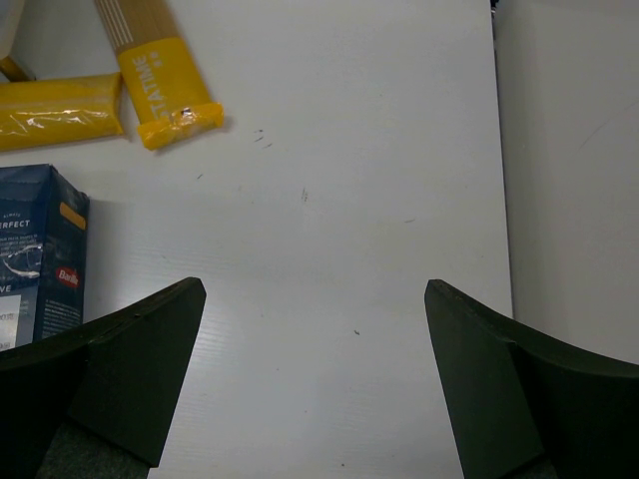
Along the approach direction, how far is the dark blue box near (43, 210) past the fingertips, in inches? 5.9 inches
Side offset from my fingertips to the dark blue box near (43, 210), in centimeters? left: 24.0 centimeters
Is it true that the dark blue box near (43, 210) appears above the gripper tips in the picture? yes
